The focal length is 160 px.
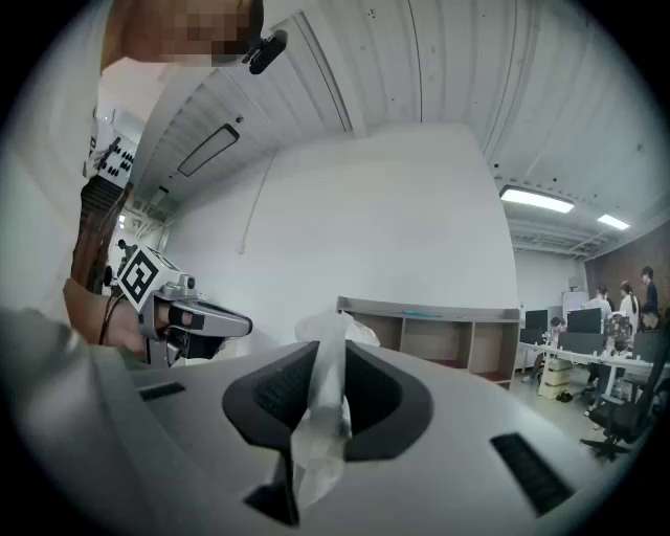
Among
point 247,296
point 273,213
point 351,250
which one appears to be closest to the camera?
point 351,250

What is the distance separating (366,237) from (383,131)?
1.097 meters

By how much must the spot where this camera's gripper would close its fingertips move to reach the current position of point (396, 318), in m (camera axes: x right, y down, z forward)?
(0.312, 0.230, 0.670)

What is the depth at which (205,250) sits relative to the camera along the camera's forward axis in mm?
1561

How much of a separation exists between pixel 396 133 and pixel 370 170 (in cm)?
51.9

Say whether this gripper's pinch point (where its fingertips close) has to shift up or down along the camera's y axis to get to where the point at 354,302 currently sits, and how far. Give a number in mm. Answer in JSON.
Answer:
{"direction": "down", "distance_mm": 155}

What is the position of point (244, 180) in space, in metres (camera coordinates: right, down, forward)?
(-1.160, -1.046, 1.668)

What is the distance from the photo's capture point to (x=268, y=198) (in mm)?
1376

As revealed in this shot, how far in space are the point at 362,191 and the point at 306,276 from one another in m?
0.712

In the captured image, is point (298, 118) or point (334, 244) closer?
point (334, 244)

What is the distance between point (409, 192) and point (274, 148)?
1686 mm

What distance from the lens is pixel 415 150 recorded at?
3.311 ft

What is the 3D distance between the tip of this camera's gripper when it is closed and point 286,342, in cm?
100.0

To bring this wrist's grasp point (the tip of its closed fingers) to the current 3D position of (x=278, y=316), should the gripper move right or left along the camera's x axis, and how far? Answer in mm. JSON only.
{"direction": "left", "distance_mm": 389}

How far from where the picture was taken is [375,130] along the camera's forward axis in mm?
1201

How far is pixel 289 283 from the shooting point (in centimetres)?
104.3

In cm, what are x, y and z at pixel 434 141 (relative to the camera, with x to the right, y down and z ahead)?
(78.8, -99.9, 97.4)

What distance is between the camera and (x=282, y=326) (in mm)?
978

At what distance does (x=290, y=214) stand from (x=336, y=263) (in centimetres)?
59.7

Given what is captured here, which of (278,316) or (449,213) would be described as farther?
(278,316)

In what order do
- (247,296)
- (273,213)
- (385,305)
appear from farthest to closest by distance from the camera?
(273,213) → (247,296) → (385,305)

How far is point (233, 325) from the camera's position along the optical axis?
182 mm

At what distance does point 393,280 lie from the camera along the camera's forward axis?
32.98 inches

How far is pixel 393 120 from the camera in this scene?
117.5 centimetres

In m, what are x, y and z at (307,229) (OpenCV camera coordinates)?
(-0.220, -0.252, 1.115)

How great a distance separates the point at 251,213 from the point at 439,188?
1.596 meters
